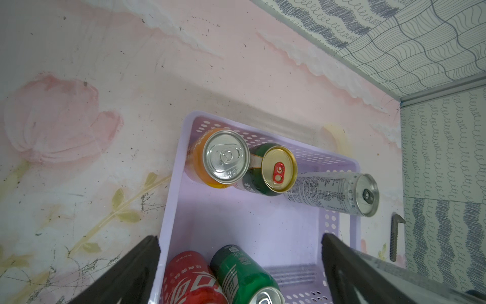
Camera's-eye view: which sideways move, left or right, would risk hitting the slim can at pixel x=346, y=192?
right
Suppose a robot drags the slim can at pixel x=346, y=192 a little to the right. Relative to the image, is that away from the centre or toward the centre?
away from the centre
